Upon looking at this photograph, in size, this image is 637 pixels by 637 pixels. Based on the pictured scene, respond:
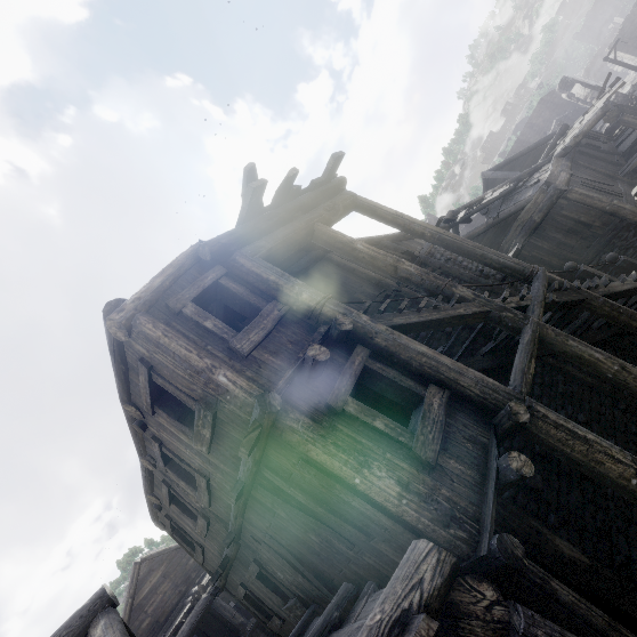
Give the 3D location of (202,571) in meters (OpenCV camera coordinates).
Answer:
(-5.92, 12.88, 17.96)

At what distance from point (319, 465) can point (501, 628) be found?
223 centimetres

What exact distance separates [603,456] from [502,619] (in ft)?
9.59

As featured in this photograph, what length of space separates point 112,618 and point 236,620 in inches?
491

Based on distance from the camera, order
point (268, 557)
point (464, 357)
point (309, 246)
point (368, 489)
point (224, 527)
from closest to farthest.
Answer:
point (368, 489)
point (268, 557)
point (224, 527)
point (464, 357)
point (309, 246)

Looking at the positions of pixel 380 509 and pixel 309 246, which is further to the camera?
pixel 309 246

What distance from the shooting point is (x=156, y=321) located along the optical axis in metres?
5.22

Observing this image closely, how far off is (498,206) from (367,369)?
48.5ft

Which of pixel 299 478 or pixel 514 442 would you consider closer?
pixel 299 478

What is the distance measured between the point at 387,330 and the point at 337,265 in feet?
18.4

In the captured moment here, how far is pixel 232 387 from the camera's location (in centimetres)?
466

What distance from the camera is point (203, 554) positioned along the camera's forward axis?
9.81 metres

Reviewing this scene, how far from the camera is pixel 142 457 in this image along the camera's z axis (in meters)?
8.03

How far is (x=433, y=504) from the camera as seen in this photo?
400 centimetres

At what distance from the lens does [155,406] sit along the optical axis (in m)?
5.99

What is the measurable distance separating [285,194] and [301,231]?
0.83 m

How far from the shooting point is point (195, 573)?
1782 cm

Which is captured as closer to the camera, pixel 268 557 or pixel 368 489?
pixel 368 489

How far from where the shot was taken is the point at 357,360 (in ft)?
18.0

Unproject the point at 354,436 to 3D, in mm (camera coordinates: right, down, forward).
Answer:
(447, 1494, 4563)

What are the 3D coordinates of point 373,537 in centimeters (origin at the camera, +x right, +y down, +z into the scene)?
(71, 284, 464)

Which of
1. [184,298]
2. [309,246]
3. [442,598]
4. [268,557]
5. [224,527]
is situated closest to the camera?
[442,598]

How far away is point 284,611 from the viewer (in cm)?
810
